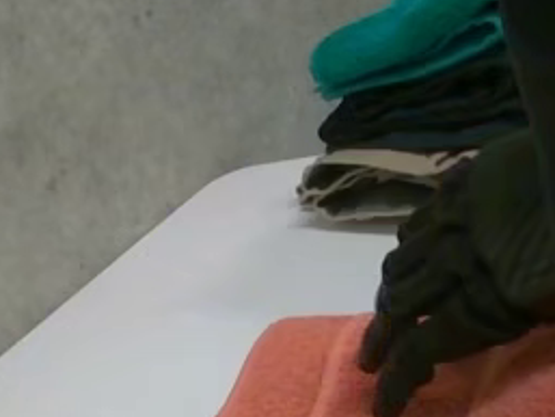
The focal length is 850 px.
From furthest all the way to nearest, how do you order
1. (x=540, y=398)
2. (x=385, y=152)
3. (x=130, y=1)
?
(x=130, y=1) → (x=385, y=152) → (x=540, y=398)

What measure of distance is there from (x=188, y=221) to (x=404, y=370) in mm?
578

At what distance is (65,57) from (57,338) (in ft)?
0.979

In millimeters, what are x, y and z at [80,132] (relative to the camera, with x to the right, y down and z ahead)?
(-206, -79, 870)

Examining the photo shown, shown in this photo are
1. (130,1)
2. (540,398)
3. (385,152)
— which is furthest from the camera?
(130,1)

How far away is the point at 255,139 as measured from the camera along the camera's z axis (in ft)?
3.631

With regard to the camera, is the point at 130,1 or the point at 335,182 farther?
the point at 130,1

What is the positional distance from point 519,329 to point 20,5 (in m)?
0.649

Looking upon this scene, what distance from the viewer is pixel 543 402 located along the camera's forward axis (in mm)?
312

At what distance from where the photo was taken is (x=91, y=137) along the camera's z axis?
0.883 metres

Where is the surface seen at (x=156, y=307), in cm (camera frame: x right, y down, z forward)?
(-10.5, 8.6, 72.3)

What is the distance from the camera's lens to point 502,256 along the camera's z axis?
0.328 metres

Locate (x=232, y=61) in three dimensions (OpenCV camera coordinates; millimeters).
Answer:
(-60, -186, 1083)

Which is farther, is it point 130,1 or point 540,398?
point 130,1

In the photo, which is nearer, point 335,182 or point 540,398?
point 540,398

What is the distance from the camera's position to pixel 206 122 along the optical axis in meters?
1.034

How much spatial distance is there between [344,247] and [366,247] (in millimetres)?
22

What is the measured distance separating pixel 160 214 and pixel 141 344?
1.013ft

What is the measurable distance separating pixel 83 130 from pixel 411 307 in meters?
0.583

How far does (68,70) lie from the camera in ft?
2.834

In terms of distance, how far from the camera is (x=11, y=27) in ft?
2.664

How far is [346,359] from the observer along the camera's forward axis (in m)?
0.426

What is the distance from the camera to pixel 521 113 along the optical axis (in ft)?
2.014
